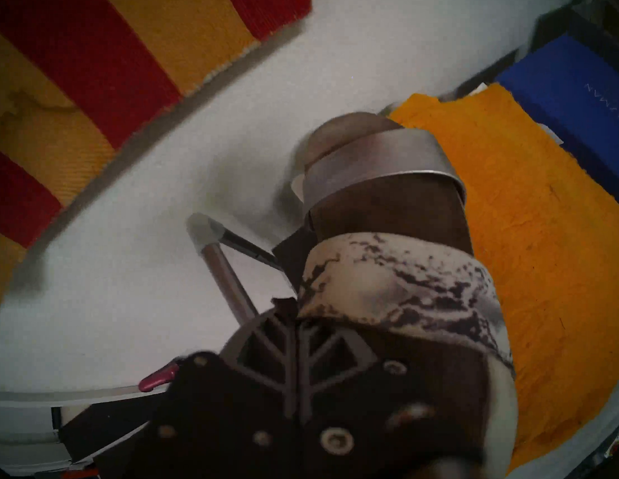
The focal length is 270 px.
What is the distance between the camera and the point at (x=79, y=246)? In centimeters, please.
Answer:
about 19 cm
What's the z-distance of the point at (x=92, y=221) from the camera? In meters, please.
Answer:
about 0.18 m
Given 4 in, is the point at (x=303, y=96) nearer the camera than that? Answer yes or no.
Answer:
no
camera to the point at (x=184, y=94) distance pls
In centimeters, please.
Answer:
about 14 cm
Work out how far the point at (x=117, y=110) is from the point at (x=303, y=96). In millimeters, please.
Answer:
about 140 mm
